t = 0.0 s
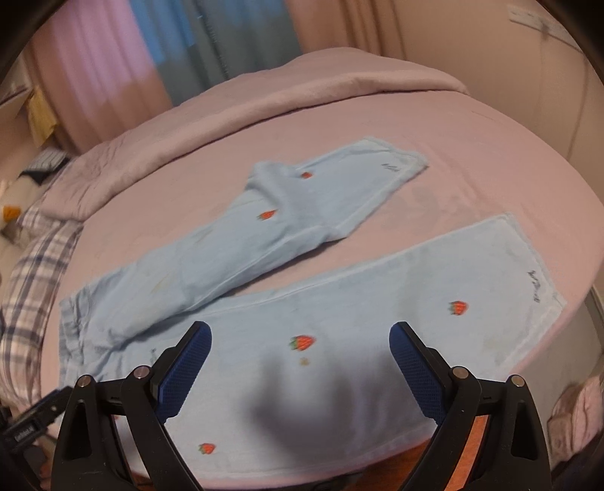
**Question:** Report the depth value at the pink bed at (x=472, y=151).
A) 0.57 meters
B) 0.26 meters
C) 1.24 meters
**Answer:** B

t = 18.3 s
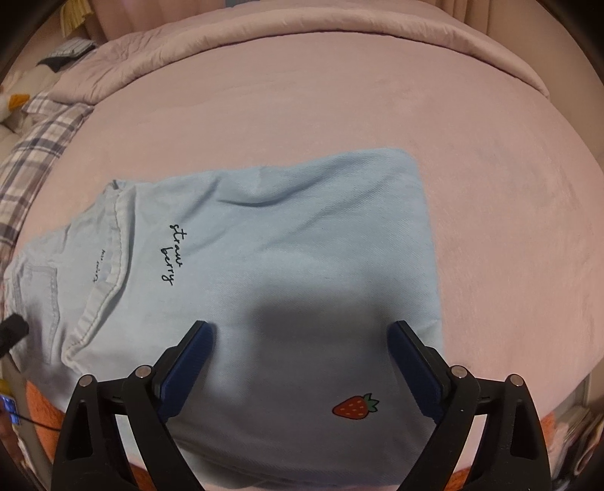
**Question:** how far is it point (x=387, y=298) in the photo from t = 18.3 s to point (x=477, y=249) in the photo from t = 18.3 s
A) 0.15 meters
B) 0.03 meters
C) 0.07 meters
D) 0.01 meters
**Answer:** C

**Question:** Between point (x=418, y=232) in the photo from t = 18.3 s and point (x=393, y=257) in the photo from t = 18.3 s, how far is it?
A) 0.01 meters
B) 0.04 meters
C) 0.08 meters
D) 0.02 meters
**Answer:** D

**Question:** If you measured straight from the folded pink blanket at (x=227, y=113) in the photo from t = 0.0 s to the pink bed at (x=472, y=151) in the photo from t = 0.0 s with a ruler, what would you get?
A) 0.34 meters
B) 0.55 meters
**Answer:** B

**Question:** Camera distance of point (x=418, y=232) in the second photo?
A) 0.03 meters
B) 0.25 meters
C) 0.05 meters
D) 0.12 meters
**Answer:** D

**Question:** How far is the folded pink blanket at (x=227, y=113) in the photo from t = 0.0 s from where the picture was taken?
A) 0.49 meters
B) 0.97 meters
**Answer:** A

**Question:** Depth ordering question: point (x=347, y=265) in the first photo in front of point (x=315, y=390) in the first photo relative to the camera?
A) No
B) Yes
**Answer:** A

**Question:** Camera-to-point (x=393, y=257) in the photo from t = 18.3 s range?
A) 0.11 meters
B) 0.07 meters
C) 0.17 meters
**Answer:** A

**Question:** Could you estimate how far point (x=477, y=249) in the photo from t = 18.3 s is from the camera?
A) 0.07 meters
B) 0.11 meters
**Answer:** B

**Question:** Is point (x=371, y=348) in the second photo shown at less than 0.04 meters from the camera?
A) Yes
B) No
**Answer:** B

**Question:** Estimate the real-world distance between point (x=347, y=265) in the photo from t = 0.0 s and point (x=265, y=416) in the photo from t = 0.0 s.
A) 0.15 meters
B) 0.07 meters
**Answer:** A

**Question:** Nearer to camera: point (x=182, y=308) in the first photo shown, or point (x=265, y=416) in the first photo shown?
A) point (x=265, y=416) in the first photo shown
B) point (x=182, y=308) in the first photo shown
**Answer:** A

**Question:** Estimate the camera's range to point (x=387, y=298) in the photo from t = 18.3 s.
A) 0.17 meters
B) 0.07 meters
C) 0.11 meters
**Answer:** C

